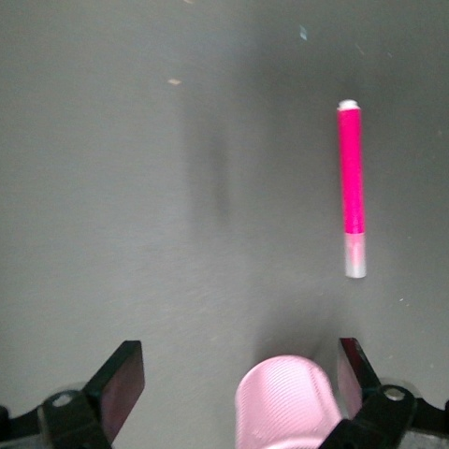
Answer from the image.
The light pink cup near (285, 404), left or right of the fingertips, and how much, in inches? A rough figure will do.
Right 1 inch

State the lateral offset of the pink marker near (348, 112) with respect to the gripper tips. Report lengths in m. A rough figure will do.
Right 0.07 metres

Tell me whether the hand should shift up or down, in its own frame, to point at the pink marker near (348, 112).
Up

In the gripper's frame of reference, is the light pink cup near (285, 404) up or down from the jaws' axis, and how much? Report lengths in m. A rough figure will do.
Down 0.07 metres

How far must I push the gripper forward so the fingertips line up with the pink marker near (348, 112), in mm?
113 millimetres

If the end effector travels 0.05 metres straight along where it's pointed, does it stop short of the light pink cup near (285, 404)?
Yep

